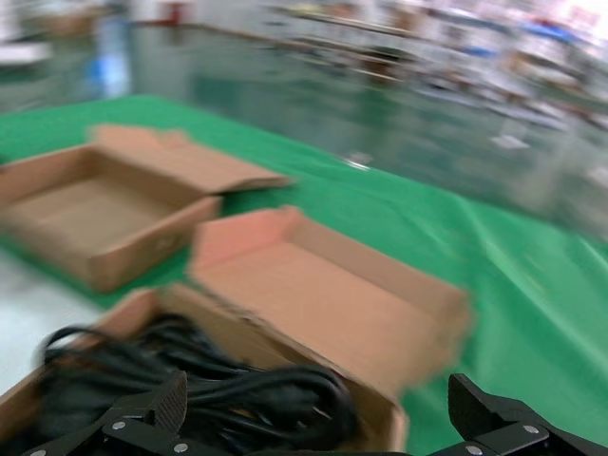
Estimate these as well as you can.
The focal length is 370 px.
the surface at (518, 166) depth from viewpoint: 300.6 centimetres
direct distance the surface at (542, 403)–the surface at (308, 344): 23.0 centimetres
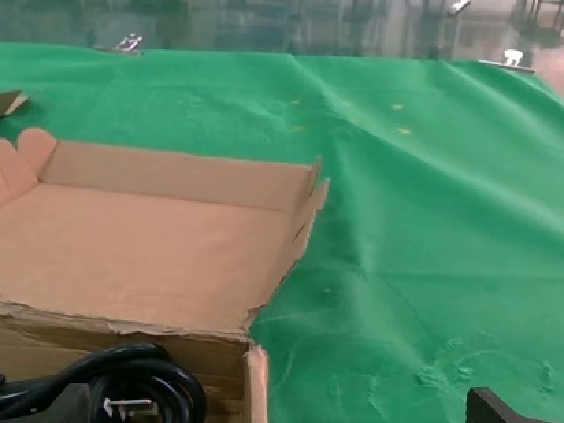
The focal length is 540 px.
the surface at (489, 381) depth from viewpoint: 29.9 centimetres
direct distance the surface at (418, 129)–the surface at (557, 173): 13.3 centimetres
